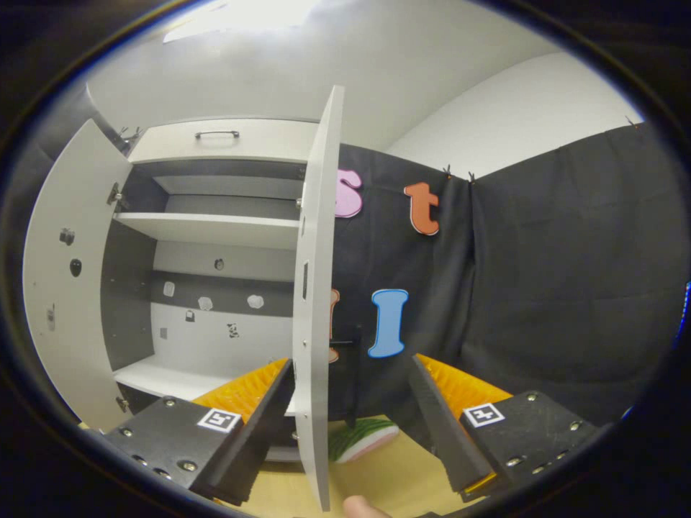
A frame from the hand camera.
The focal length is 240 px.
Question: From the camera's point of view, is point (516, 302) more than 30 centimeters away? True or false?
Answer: true

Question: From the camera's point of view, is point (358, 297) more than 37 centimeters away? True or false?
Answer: true

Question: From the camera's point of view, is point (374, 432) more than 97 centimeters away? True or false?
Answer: false

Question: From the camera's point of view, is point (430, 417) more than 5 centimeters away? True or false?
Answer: true

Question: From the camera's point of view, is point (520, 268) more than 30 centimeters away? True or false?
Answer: true

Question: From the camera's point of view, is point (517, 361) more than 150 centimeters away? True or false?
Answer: false

